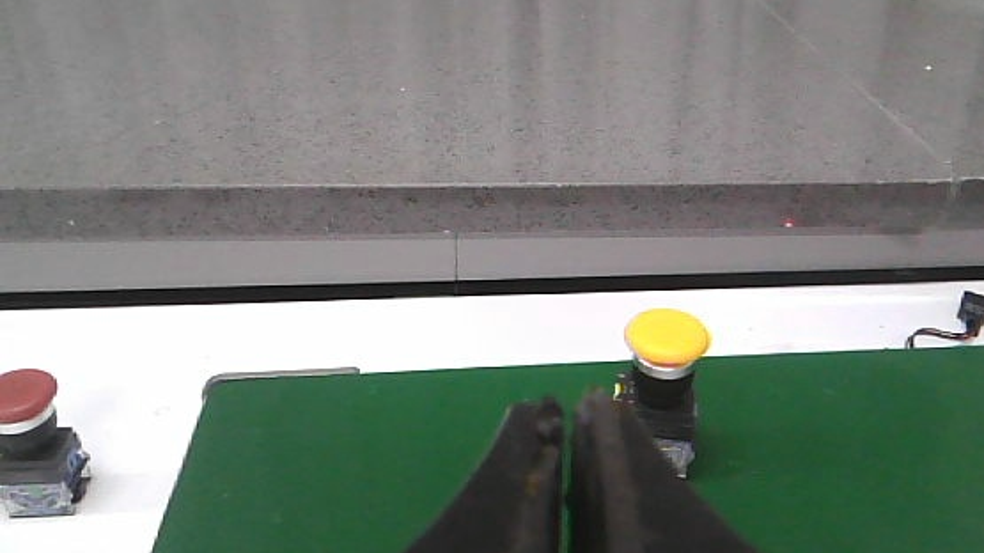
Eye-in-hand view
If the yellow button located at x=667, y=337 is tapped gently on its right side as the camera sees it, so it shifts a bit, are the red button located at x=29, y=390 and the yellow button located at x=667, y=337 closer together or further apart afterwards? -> closer together
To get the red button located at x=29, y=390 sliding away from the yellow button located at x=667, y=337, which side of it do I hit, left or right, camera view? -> right
